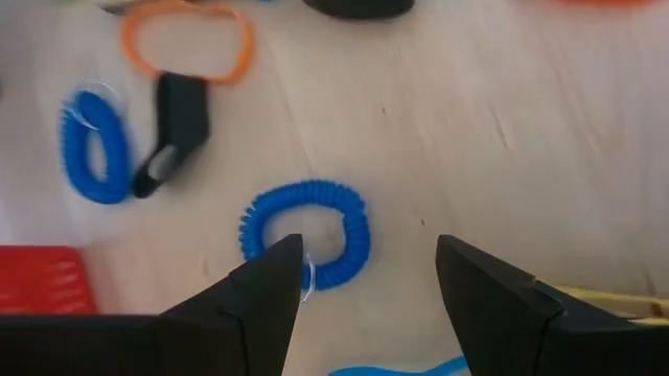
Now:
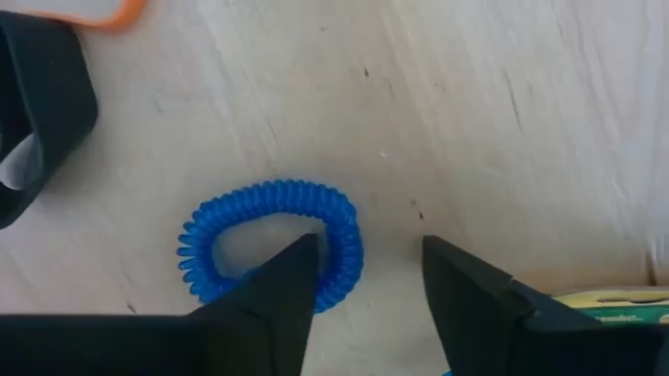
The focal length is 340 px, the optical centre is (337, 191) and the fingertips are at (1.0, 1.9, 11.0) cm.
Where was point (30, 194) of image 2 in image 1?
[160, 181]
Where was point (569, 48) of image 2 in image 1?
[551, 94]
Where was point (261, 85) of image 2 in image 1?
[311, 116]
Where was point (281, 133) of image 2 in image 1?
[321, 149]
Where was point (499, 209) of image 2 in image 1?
[490, 221]
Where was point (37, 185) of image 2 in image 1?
[166, 174]
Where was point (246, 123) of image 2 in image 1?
[298, 142]
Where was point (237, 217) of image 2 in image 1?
[282, 205]
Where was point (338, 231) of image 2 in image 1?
[349, 219]
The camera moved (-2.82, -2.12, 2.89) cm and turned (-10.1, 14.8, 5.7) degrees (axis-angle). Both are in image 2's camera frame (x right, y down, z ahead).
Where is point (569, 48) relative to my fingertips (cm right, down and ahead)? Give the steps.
In image 1: (551, 94)
Lens distortion: small
Corrected for the turn = (551, 94) rotated by (10.1, -14.8, -5.7) degrees = (441, 24)
Disparity in x = 441 − 569 = -128 px
Pixels from centre = 441 − 337 = 104 px
Depth = (focal length × move right − pixels from centre × move ahead) / disparity = (340 × (-2.82) − 104 × 2.89) / (-128) = (-958.8 − 300.56) / (-128) = -1259.36 / (-128) = 9.8 cm
Right of the camera = (x − centre x) × depth / focal length = (569 − 337) × 9.8 / 340 = 6.7 cm
Down from the camera = (y − centre y) × depth / focal length = (48 − 191) × 9.8 / 340 = -4.1 cm
From the fingertips = (right, down, depth) − fingertips = (6.7, -4.1, 9.8) − (1.0, 1.9, 11.0) = (5.7, -6.0, -1.2) cm
Between the fingers? no
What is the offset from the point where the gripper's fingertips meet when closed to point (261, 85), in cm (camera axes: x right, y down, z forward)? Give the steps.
In image 1: (311, 116)
Lens distortion: small
Corrected for the turn = (311, 116) rotated by (10.1, -14.8, -5.7) degrees = (203, 51)
Disparity in x = 203 − 261 = -58 px
Pixels from centre = 203 − 337 = -134 px
Depth = (focal length × move right − pixels from centre × move ahead) / disparity = (340 × (-2.82) − (-134) × 2.89) / (-58) = (-958.8 − (-387.26)) / (-58) = -571.54 / (-58) = 9.9 cm
Right of the camera = (x − centre x) × depth / focal length = (261 − 337) × 9.9 / 340 = -2.2 cm
Down from the camera = (y − centre y) × depth / focal length = (85 − 191) × 9.9 / 340 = -3.1 cm
From the fingertips = (right, down, depth) − fingertips = (-2.2, -3.1, 9.9) − (1.0, 1.9, 11.0) = (-3.2, -5.0, -1.1) cm
Between the fingers? no
